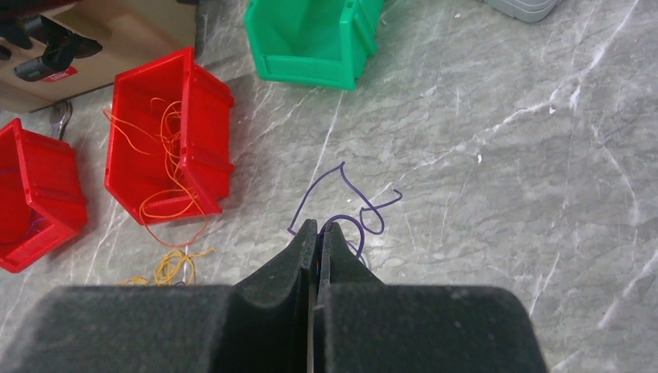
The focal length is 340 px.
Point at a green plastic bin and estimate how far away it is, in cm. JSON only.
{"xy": [311, 35], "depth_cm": 40.5}
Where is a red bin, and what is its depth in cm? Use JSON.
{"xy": [42, 198], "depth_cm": 43.3}
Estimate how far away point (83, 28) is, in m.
0.37
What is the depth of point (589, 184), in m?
0.27
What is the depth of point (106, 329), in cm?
3.1
